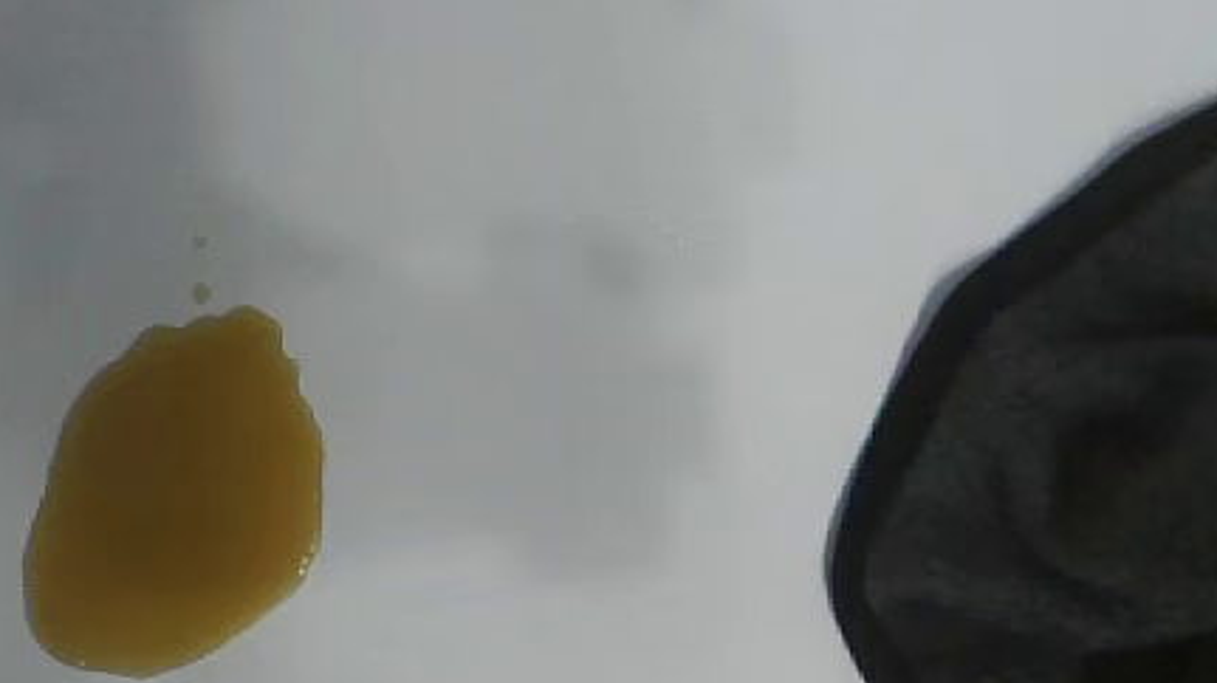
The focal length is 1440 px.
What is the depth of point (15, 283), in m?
0.288
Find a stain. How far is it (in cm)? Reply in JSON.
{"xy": [179, 515], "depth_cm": 26.7}
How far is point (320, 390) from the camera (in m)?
0.277
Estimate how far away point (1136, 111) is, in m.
0.245
